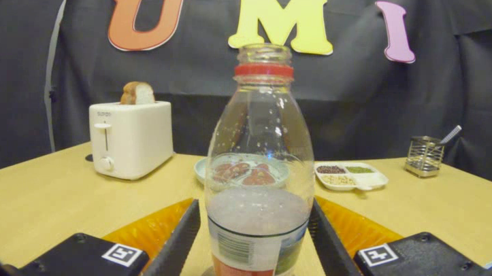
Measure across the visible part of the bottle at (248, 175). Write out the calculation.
Actual size ~ 5.7 cm
Edges: (205, 175), (312, 175)
Size in pixels = 312 - 205 = 107 px
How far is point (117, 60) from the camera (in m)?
0.641
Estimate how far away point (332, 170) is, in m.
0.481
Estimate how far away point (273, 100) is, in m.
0.112
